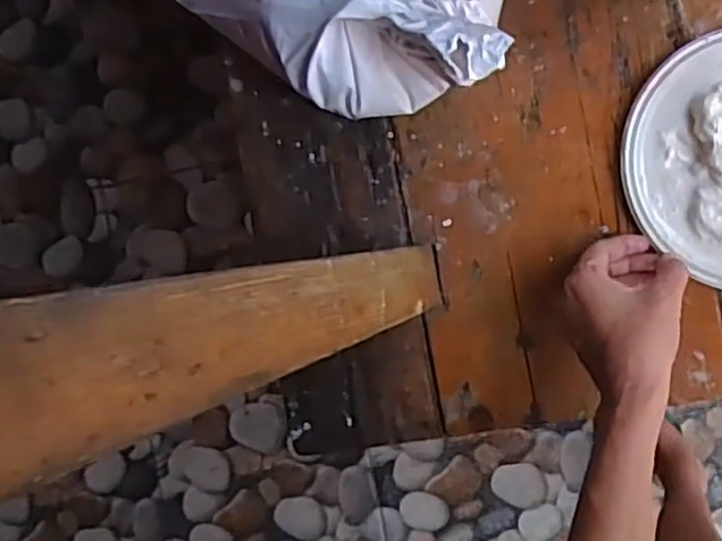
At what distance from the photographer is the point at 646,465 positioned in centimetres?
39.7

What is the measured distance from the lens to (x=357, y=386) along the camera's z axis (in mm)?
585

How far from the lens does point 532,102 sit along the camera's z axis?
0.523 metres

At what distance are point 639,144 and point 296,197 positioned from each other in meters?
0.258

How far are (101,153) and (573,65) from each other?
116.1 centimetres

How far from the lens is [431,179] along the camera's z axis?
55.0 centimetres

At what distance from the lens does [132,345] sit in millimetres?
236

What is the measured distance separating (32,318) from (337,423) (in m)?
0.405

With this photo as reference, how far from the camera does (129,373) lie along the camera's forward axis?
0.233 meters

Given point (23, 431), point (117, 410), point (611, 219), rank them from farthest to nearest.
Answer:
point (611, 219)
point (117, 410)
point (23, 431)

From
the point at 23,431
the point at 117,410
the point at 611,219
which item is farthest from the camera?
the point at 611,219

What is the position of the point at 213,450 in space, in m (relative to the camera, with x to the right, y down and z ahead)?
(-0.242, 0.321, 1.464)

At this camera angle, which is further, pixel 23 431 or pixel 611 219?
pixel 611 219

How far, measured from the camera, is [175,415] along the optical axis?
0.253 metres

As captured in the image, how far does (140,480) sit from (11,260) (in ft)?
1.489

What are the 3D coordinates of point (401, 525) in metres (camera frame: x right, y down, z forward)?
(0.081, 0.443, 1.345)

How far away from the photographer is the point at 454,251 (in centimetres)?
54.8

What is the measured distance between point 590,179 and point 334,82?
0.608ft

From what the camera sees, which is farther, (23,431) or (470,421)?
(470,421)

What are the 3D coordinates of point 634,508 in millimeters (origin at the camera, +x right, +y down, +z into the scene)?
(148, 129, 388)

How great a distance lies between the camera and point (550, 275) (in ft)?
1.711

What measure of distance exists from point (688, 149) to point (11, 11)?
1386 millimetres
